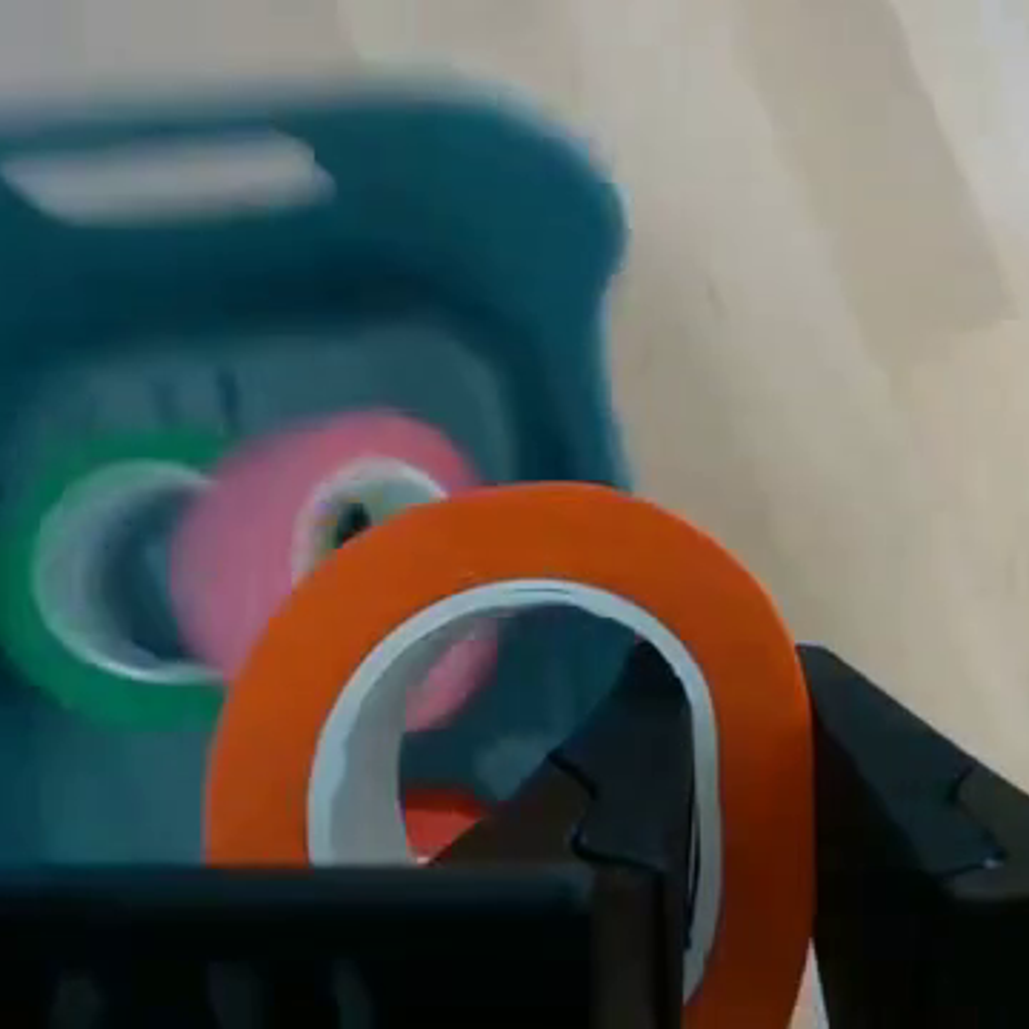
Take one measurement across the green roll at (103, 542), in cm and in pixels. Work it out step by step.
True size ≈ 5.7 cm
Endpoints: (101, 718), (105, 441)
Size in the image = √((105 - 101)² + (718 - 441)²) = 277 px
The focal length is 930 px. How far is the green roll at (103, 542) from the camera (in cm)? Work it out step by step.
Depth = focal length × true size / size in the image = 930 × 5.7 / 277 = 19.1 cm
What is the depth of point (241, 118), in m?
0.15
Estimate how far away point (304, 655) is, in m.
0.09
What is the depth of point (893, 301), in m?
0.25
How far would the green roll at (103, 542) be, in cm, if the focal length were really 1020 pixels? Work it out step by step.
Depth = focal length × true size / size in the image = 1020 × 5.7 / 277 = 21.0 cm
